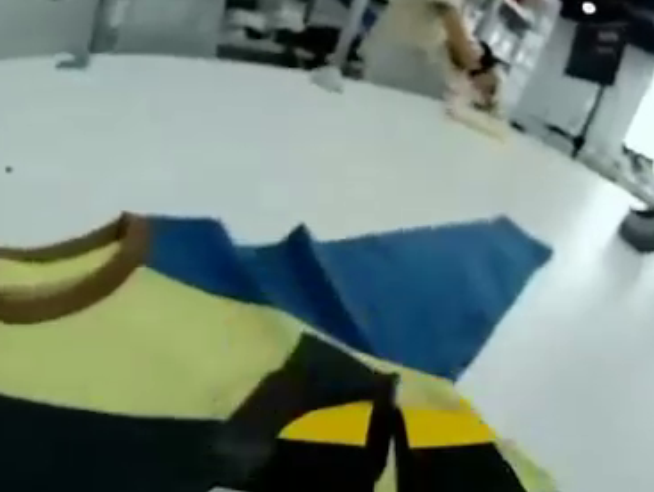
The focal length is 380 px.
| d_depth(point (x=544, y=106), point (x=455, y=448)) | 238.6 cm |
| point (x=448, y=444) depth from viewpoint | 7.9 cm |
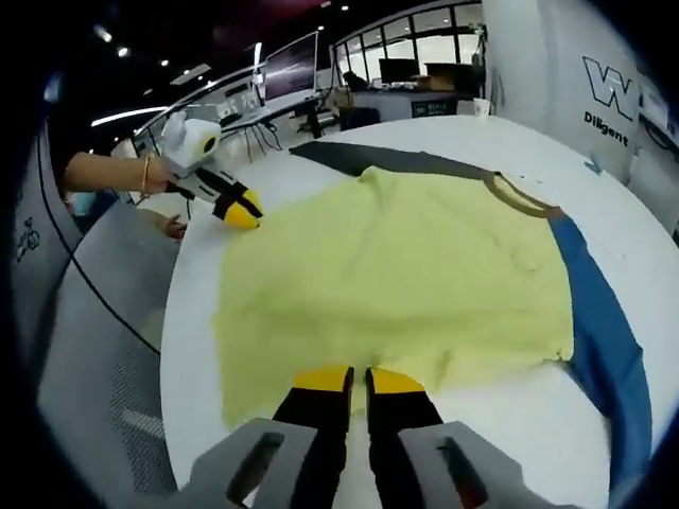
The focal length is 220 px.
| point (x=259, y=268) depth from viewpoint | 23.1 cm |
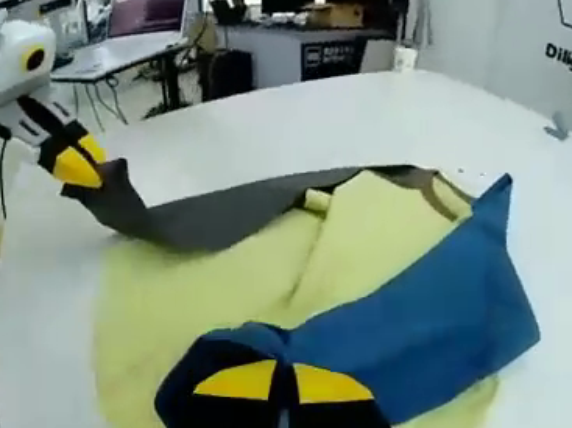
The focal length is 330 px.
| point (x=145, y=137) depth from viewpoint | 52.5 cm |
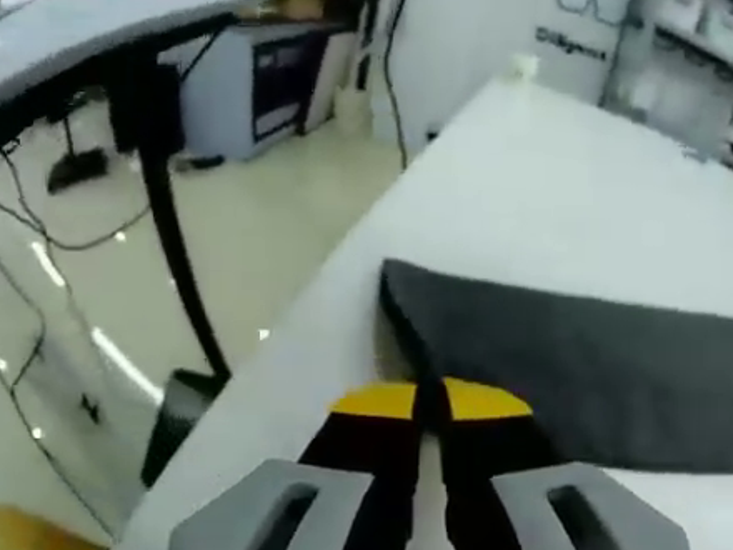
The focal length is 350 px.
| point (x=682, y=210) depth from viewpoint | 28.3 cm |
